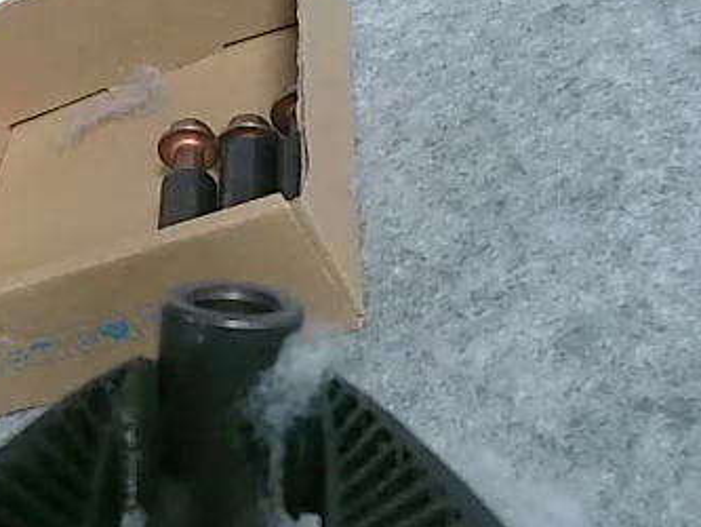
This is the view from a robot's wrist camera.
Seen from the camera, the box at pixel <68, 323> lies further off than the point at <575, 414> by about 3.1 cm.
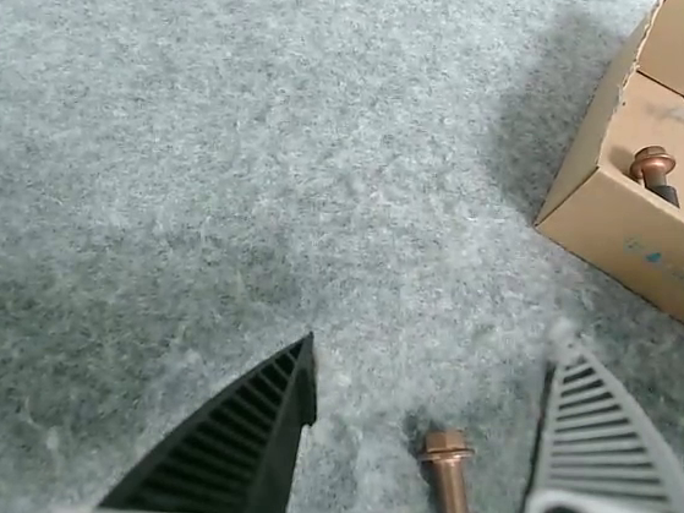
Seen from the camera, the cardboard box at pixel <605, 217> lies further off than the copper-coloured bolt at pixel <450, 492> by about 4.5 cm.
